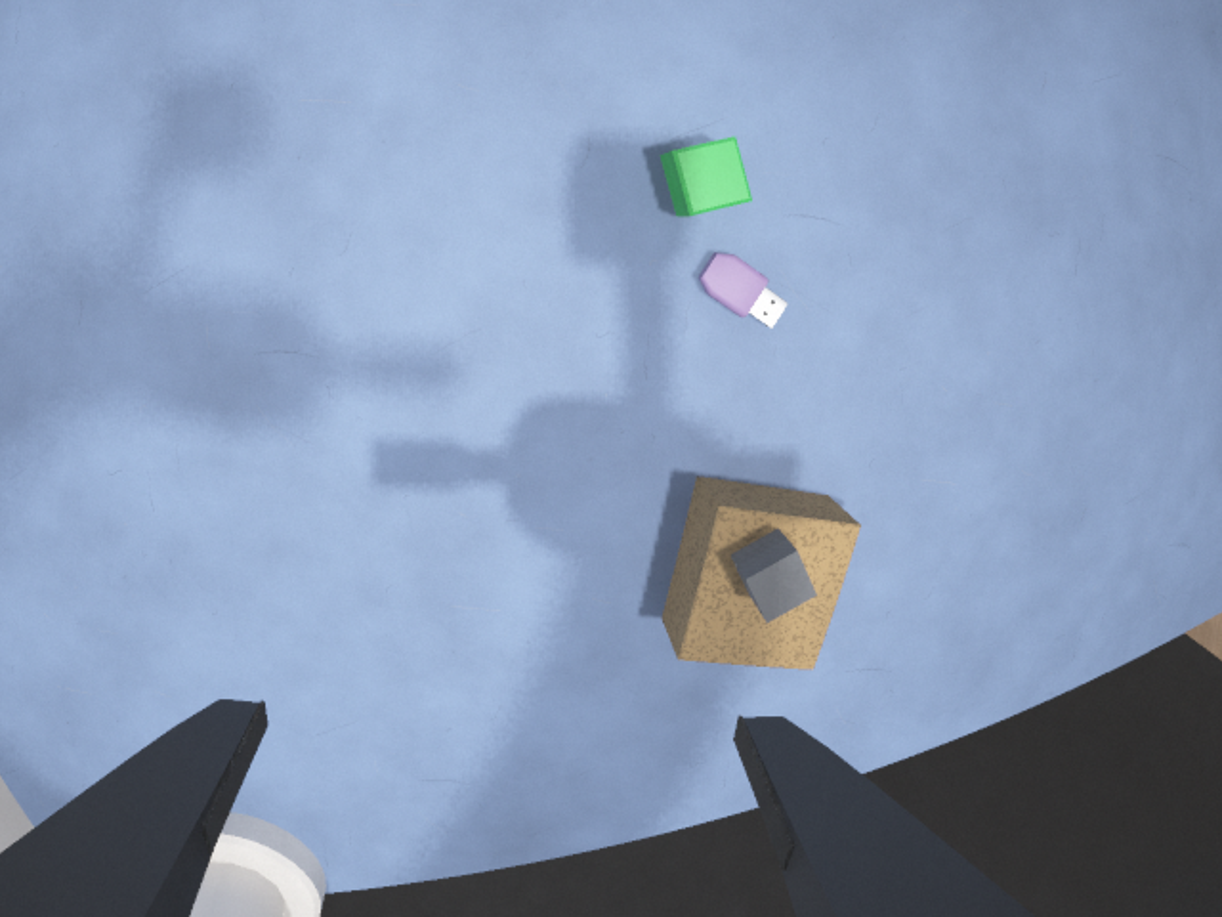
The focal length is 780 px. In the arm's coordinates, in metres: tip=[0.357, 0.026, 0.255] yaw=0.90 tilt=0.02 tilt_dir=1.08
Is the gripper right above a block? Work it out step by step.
Block: pixel (774, 575)
Spot straight below the gripper: (499, 422)
Gap right in the picture ≈ 0.097 m
Gap up in the picture ≈ -0.038 m
Picture right, in the arm's axes = (cos(yaw), sin(yaw)) = (cos(0.90), sin(0.90)) = (0.622, 0.783)
Picture up, in the arm's axes = (-sin(yaw), cos(yaw)) = (-0.783, 0.622)
Move = gap right × picture right + gap up × picture up = 0.097 × (0.622, 0.783) + (-0.038) × (-0.783, 0.622) = (0.090, 0.052) m
Target = tip + move = (0.357, 0.026) + (0.090, 0.052) = (0.447, 0.078) m
Length of the move = √(0.090² + 0.052²) = 0.104 m
Lined up (within 0.02 m)? 0.104 ≥ 0.02, so no
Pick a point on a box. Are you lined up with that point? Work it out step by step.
Box: pixel (715, 585)
Spot straight below the gripper: (499, 422)
Gap right in the picture ≈ 0.082 m
Gap up in the picture ≈ -0.052 m
Picture right, in the arm's axes = (cos(yaw), sin(yaw)) = (cos(0.90), sin(0.90)) = (0.622, 0.783)
Picture up, in the arm's axes = (-sin(yaw), cos(yaw)) = (-0.783, 0.622)
Move = gap right × picture right + gap up × picture up = 0.082 × (0.622, 0.783) + (-0.052) × (-0.783, 0.622) = (0.092, 0.032) m
Target = tip + move = (0.357, 0.026) + (0.092, 0.032) = (0.449, 0.058) m
Length of the move = √(0.092² + 0.032²) = 0.097 m
Lined up (within 0.02 m)? 0.097 ≥ 0.02, so no
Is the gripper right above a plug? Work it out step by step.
Plug: pixel (741, 289)
Spot straight below the gripper: (499, 422)
Gap right in the picture ≈ 0.089 m
Gap up in the picture ≈ 0.057 m
Picture right, in the arm's axes = (cos(yaw), sin(yaw)) = (cos(0.90), sin(0.90)) = (0.622, 0.783)
Picture up, in the arm's axes = (-sin(yaw), cos(yaw)) = (-0.783, 0.622)
Move = gap right × picture right + gap up × picture up = 0.089 × (0.622, 0.783) + 0.057 × (-0.783, 0.622) = (0.011, 0.105) m
Target = tip + move = (0.357, 0.026) + (0.011, 0.105) = (0.368, 0.131) m
Length of the move = √(0.011² + 0.105²) = 0.106 m
Lined up (within 0.02 m)? 0.106 ≥ 0.02, so no
